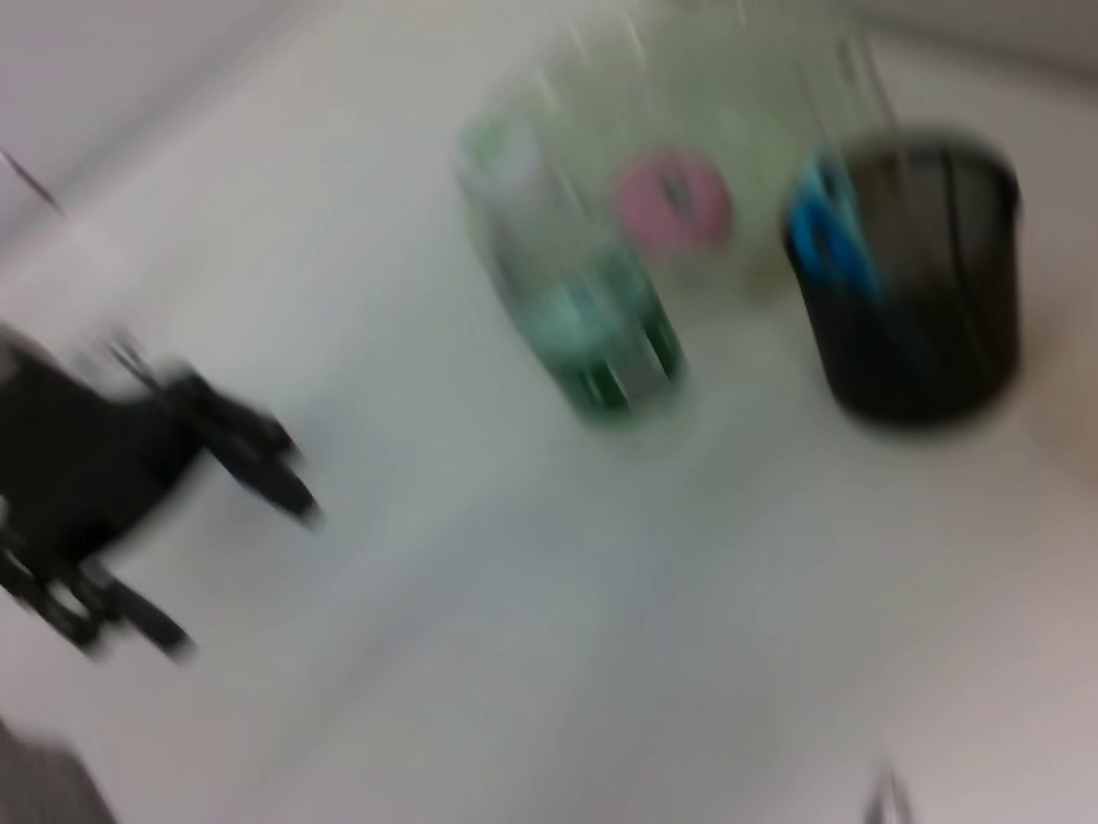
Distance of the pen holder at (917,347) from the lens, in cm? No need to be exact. around 39 centimetres
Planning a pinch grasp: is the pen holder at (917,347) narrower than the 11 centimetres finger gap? yes
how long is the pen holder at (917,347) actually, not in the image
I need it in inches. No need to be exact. around 5 inches
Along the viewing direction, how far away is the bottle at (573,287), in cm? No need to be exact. around 41 centimetres
